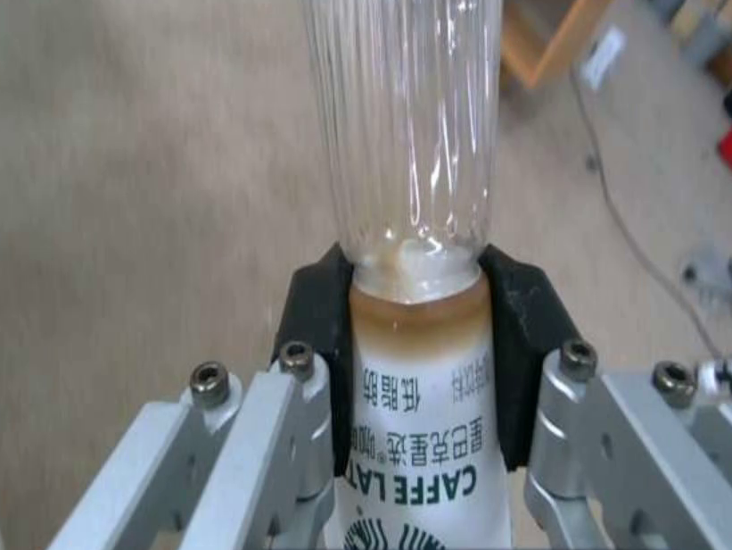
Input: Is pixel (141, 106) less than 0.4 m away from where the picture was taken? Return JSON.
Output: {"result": false}
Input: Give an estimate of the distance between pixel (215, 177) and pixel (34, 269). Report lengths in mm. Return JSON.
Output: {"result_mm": 279}
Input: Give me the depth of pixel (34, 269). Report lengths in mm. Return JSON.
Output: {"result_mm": 559}
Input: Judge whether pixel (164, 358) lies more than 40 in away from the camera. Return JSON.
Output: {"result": false}
